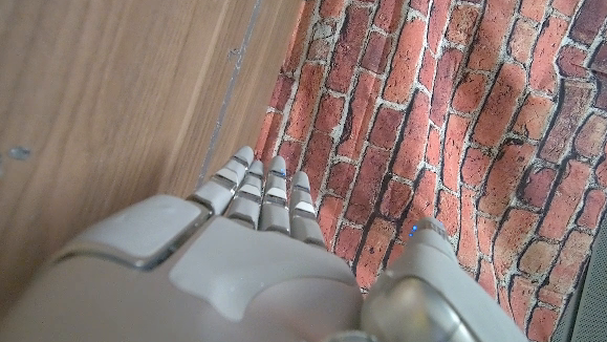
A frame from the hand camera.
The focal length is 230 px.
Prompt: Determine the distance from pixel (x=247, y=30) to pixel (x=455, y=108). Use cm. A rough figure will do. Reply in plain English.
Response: ~55cm

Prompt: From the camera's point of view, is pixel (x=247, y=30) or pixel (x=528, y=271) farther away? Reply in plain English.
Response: Pixel (x=528, y=271), it's more distant.

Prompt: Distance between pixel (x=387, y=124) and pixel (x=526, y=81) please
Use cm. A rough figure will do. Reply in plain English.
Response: I get 33cm.

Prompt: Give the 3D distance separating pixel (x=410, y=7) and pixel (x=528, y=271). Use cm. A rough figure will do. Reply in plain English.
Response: About 67cm apart.

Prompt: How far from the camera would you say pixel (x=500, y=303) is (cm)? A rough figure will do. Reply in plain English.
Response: Around 57cm.

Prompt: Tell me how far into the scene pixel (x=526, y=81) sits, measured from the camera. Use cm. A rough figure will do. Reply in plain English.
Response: 56cm or so.

